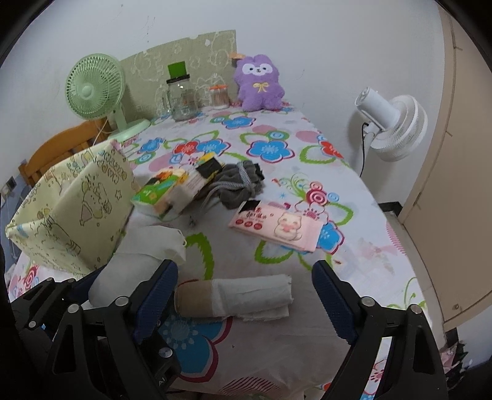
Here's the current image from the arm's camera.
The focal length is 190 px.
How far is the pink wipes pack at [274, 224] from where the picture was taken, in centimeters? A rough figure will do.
19 centimeters.
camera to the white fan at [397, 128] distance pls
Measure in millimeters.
424 millimeters.
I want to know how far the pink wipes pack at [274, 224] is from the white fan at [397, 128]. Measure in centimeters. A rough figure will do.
60 centimeters.
